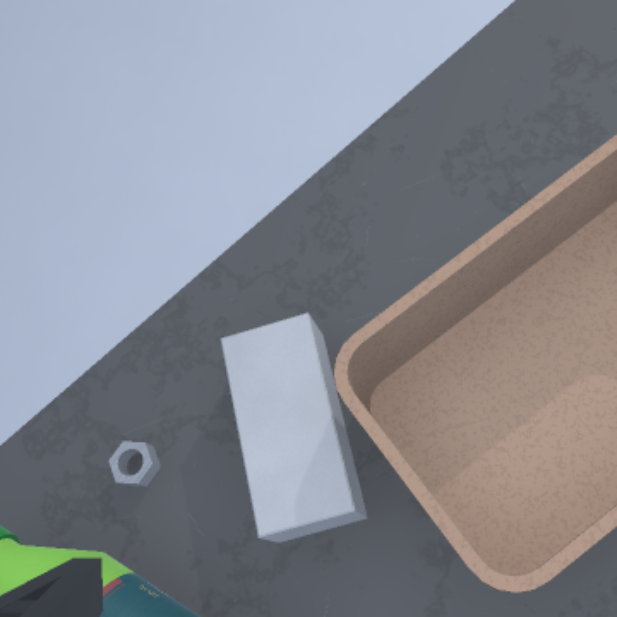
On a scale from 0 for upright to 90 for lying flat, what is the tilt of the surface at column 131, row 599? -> 33 deg
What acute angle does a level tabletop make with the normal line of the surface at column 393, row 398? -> 90 deg
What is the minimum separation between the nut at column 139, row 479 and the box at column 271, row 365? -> 0.049 m
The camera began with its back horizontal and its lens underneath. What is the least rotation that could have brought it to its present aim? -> 24 deg
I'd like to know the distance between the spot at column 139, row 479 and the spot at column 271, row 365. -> 0.085 m
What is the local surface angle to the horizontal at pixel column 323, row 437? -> 0 deg
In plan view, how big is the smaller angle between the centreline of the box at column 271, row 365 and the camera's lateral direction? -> 77 deg
